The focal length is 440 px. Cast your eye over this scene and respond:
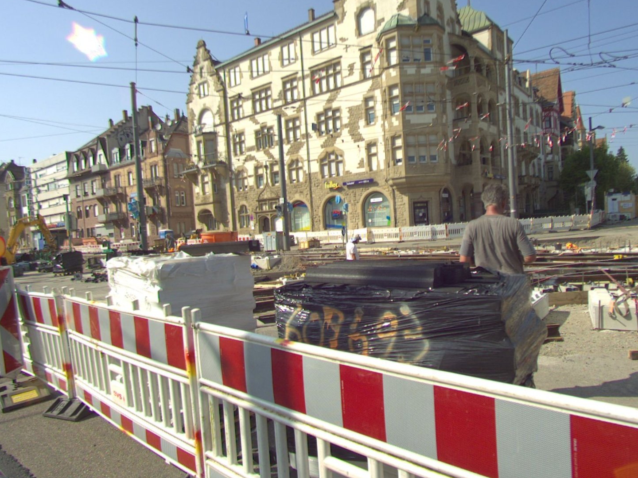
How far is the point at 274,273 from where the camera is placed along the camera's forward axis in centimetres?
1481

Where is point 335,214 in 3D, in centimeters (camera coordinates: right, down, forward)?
(143, -201, 3813)

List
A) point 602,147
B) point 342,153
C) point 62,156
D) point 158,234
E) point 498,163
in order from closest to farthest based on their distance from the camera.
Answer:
point 342,153 < point 498,163 < point 158,234 < point 602,147 < point 62,156

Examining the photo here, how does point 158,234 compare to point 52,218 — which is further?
point 52,218

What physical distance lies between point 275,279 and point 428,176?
68.9 ft

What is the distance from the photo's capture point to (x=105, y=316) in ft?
30.4

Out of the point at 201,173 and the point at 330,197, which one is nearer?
the point at 330,197

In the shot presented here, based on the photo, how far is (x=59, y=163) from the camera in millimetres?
75227

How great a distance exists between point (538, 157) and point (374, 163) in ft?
118

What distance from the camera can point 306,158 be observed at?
39.4 metres

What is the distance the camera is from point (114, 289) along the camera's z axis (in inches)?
591

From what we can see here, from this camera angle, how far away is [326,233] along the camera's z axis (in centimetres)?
3527

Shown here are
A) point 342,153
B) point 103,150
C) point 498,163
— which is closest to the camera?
point 342,153

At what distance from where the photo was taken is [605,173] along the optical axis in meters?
52.8

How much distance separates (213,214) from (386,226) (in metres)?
20.1

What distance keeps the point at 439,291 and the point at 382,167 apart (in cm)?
2441

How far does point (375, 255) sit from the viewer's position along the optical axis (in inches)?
905

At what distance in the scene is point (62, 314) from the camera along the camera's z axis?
1009 centimetres

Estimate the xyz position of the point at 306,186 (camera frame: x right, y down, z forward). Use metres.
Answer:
(-1.08, -4.56, 39.74)

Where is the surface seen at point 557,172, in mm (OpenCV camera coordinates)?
(34727, -9456, 63888)

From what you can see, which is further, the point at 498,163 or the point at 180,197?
the point at 180,197

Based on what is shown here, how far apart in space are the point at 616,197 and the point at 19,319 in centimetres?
5385

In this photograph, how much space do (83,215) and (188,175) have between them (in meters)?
31.5
